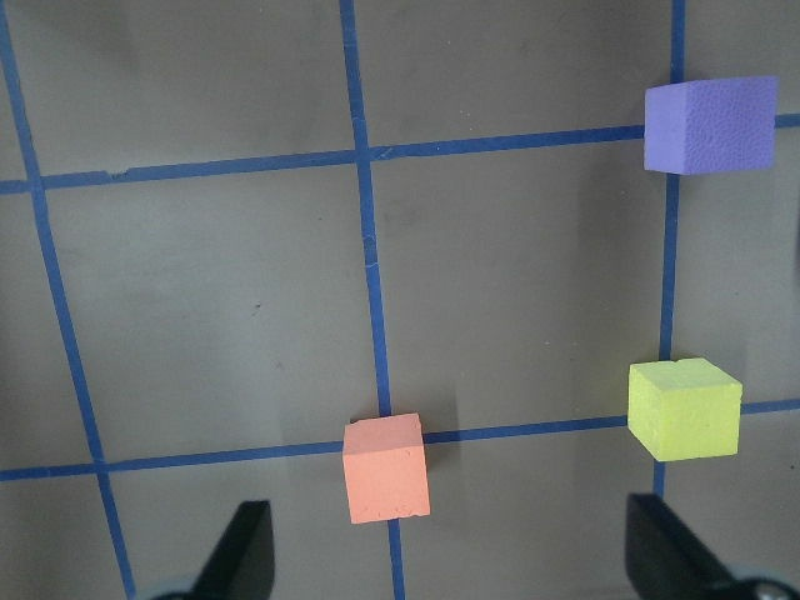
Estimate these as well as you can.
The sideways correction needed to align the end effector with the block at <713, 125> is 19cm right.
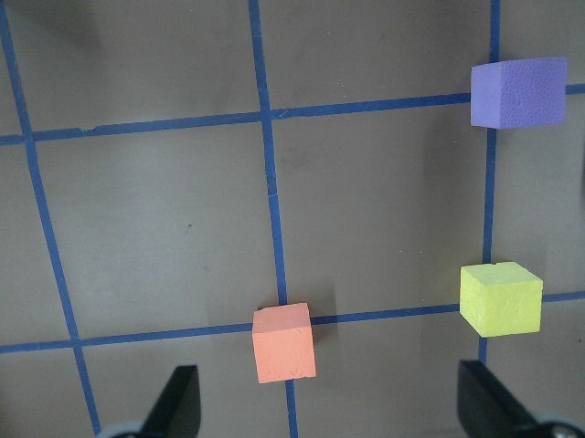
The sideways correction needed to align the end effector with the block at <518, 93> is 19cm right.
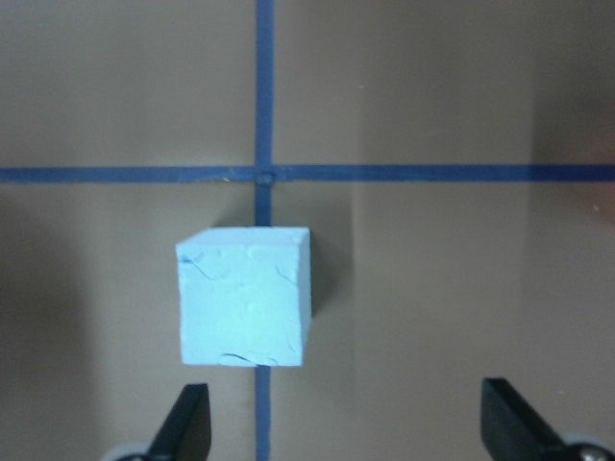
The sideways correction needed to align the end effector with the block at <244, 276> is 4cm left.
